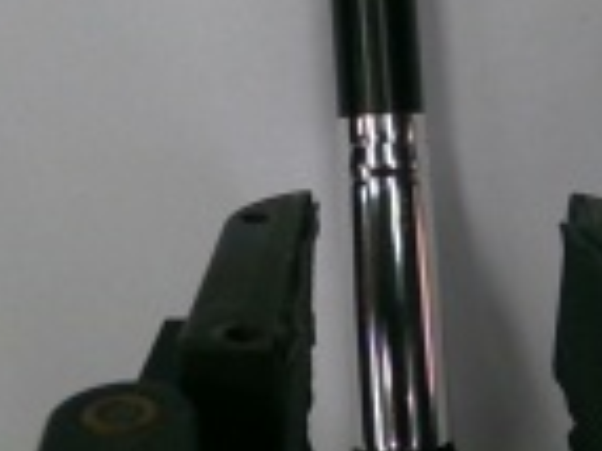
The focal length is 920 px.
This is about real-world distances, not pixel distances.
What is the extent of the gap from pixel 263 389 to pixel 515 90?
0.075 metres

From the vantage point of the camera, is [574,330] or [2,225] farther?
[2,225]

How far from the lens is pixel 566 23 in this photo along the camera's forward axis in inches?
5.10

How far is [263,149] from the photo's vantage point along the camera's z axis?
0.134 meters

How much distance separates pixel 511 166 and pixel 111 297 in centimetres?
6.2

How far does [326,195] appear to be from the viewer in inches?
5.28

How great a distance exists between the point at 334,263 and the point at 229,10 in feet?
0.131

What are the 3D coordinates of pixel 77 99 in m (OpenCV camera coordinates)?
(-0.033, -0.019, 0.136)

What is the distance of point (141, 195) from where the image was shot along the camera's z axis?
13.6 centimetres

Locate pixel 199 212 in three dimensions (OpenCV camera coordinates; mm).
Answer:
(-15, -2, 136)

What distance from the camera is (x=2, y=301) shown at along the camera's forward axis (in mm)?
139

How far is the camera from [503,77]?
131 mm

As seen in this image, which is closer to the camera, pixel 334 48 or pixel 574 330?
pixel 574 330

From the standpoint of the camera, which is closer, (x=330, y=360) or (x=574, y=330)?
(x=574, y=330)

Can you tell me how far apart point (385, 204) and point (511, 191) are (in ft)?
0.068

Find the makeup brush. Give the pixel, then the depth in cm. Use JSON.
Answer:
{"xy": [393, 305], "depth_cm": 12.5}

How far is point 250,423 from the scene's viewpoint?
7.3 centimetres

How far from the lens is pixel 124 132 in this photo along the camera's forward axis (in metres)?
0.136
